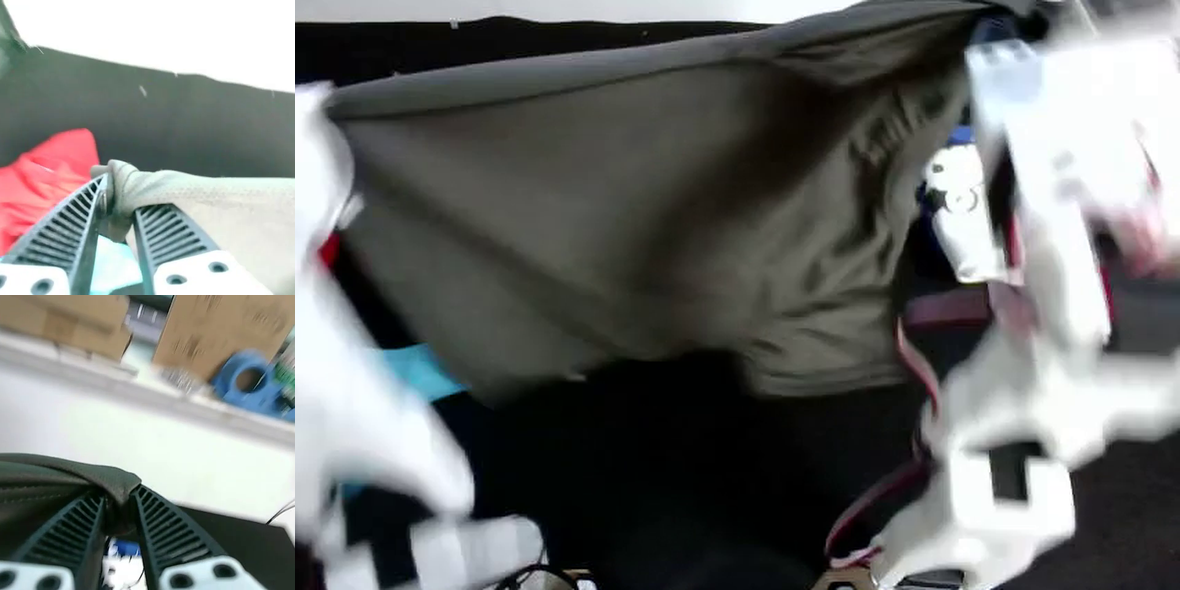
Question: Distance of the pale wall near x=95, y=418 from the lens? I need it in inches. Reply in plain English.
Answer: I'd estimate 19.3 inches.

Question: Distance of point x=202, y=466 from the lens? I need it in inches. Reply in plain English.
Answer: I'd estimate 22.5 inches.

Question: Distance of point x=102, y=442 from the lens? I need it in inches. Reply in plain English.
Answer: I'd estimate 20.6 inches.

